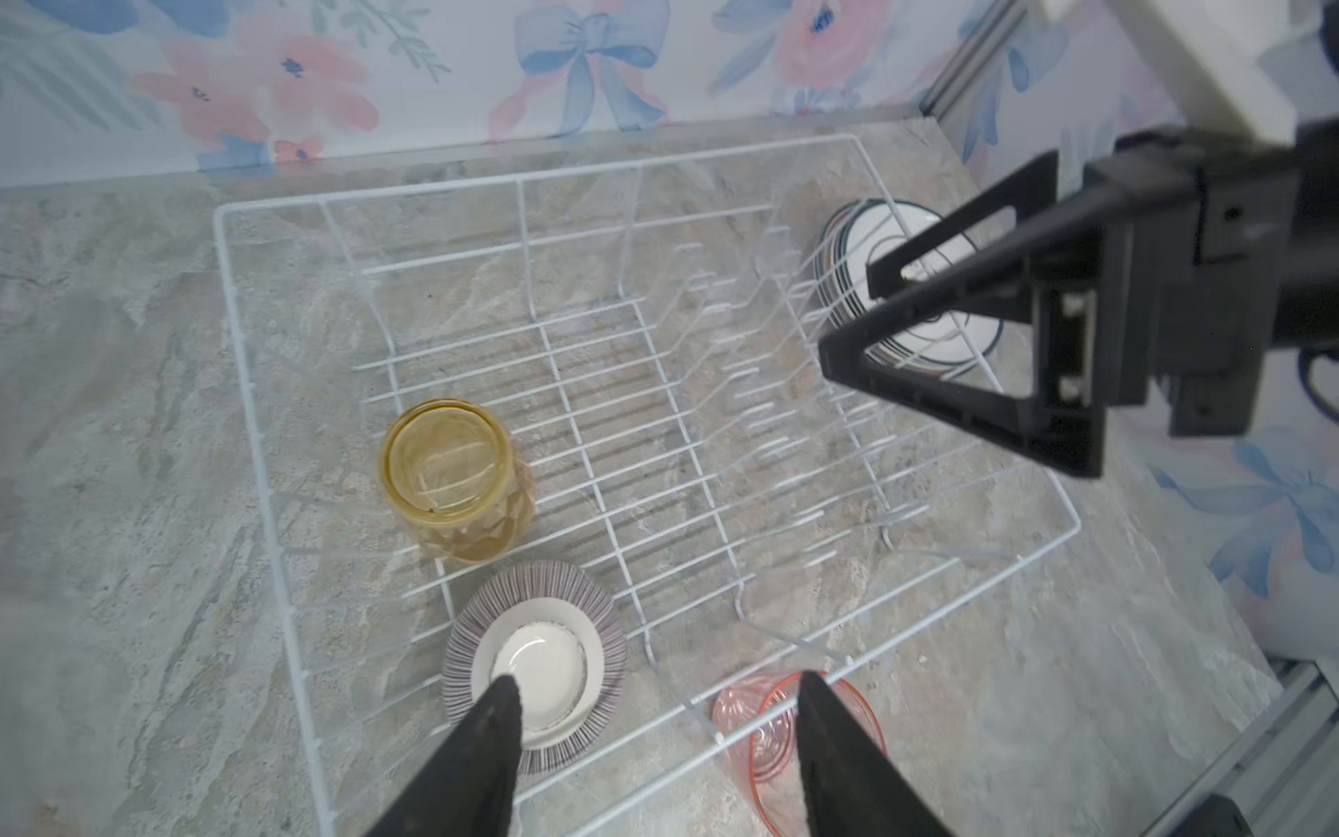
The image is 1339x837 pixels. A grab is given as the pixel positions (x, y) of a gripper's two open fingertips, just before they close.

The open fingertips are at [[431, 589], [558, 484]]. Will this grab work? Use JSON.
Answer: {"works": false, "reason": "slips"}

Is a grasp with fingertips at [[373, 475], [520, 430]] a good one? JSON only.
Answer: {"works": true}

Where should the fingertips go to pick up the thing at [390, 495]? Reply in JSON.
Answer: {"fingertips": [[381, 534], [529, 440]]}

